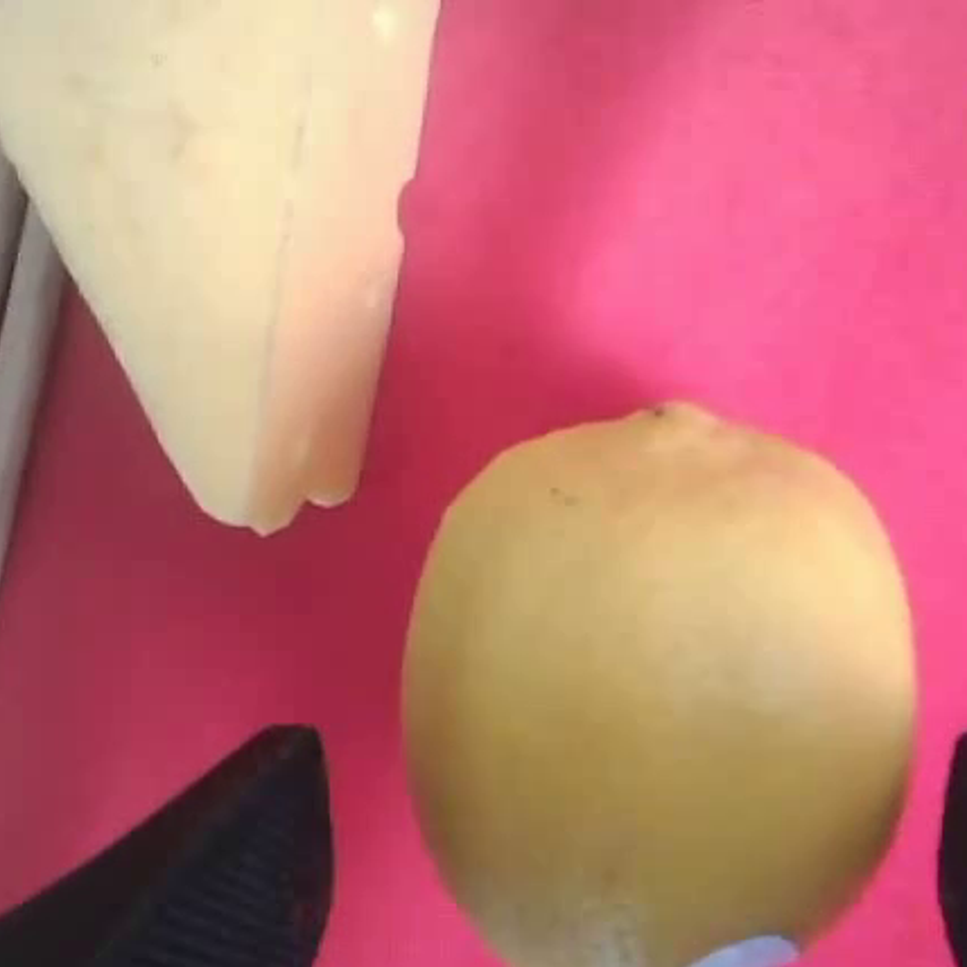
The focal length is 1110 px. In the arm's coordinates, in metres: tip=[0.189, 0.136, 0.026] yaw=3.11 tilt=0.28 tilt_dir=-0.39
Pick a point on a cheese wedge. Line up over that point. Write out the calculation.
Cheese wedge: at (213, 152)
Where the gripper would land: (627, 793)
Error right in the image ≈ -0.053 m
Error up in the image ≈ 0.065 m
Image right, in the arm's axes = (cos(yaw), sin(yaw)) = (cos(3.11), sin(3.11)) = (-1.000, 0.032)
Image up, in the arm's axes = (-sin(yaw), cos(yaw)) = (-0.032, -1.000)
Move = error right · image right + error up · image up = -0.053 · (-1.000, 0.032) + 0.065 · (-0.032, -1.000) = (0.051, -0.067) m
New position = tip + move = (0.189, 0.136) + (0.051, -0.067) = (0.240, 0.069) m
Distance to move = √(0.051² + (-0.067)²) = 0.084 m
Lined up before moving (within 0.02 m)? 0.084 ≥ 0.02, so no
